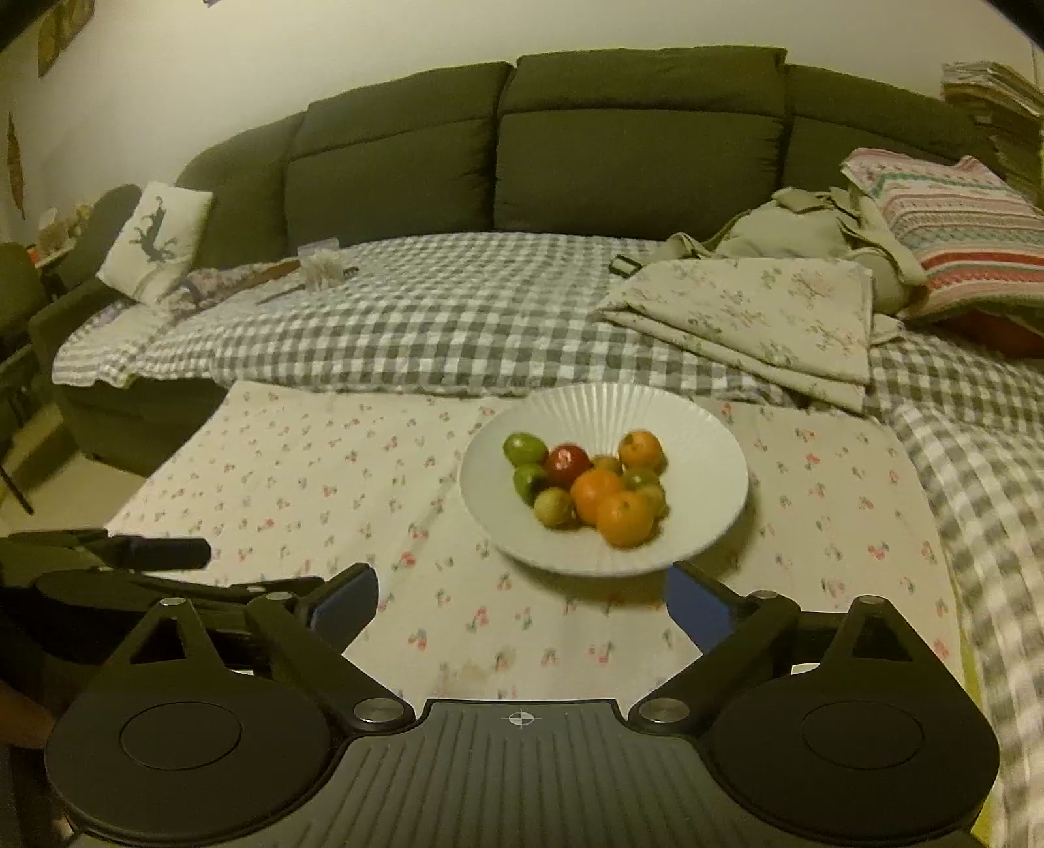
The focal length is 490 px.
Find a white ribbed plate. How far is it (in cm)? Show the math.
Pixel: (705, 449)
Edges: (458, 480), (749, 480)
Size in pixels = 749 - 458 = 291 px
Real size: about 21.1 cm
Depth = focal length * real size / size in pixels = 490 * 21.1 / 291 = 35.5 cm
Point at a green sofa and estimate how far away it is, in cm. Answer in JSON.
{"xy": [588, 149], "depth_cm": 80.7}
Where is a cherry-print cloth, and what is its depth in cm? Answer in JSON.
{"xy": [314, 469], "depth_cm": 45.1}
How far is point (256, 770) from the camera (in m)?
0.041
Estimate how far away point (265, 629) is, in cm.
7.2
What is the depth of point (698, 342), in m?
0.463
